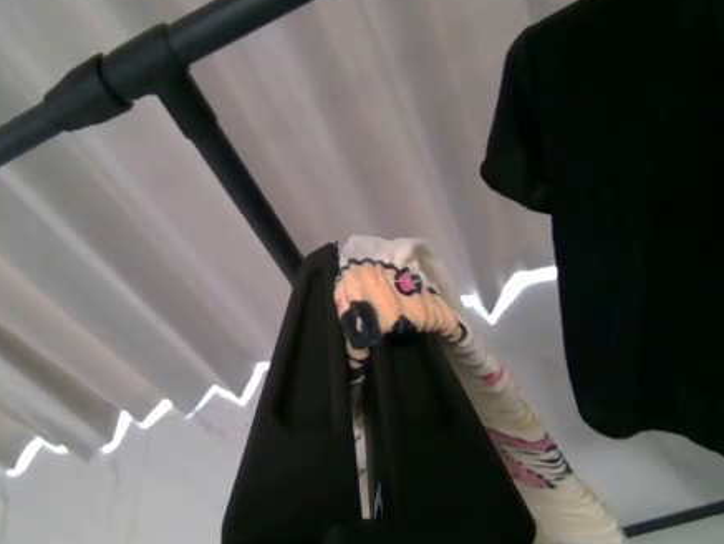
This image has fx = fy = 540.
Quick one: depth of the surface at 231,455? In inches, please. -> 57.0 in
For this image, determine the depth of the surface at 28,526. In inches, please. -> 59.6 in
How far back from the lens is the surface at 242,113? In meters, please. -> 1.021 m
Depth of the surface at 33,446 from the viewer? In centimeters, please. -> 165.1 cm
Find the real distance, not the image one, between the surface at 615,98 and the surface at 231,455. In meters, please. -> 1.300 m
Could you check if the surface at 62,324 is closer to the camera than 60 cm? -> No
